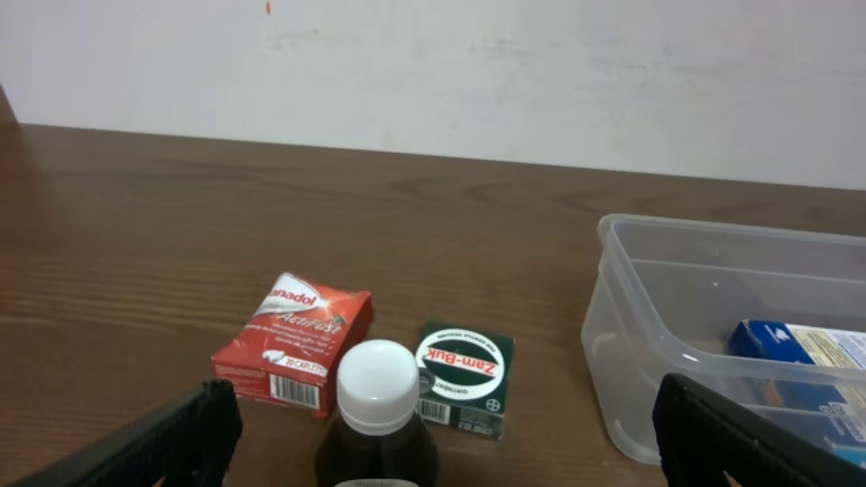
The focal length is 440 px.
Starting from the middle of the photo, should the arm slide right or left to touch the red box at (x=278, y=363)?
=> left
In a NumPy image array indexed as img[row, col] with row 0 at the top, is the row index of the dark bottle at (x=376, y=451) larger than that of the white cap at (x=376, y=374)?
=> yes
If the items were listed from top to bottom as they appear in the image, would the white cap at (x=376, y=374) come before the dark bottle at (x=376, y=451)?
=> yes
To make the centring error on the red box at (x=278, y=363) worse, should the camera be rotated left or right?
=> right
